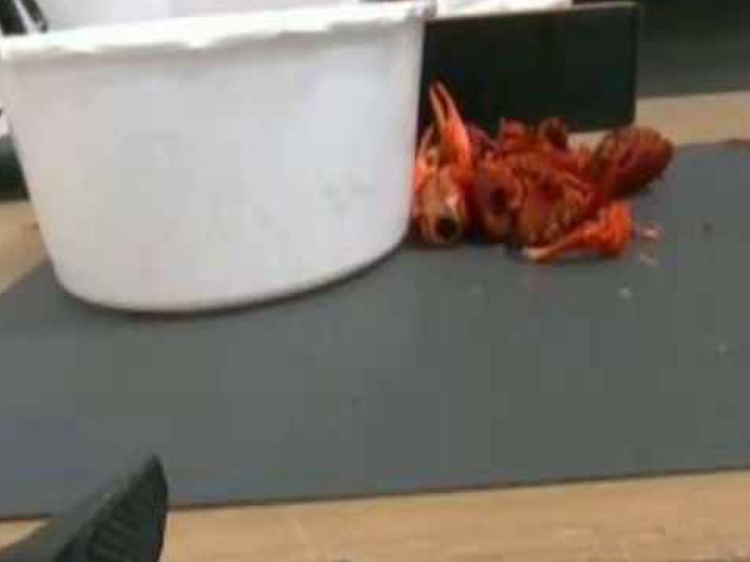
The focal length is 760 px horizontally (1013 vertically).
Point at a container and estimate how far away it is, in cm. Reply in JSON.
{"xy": [213, 158], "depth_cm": 30.8}
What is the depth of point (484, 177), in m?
0.401
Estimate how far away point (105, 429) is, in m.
0.258
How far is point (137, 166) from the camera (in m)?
0.312
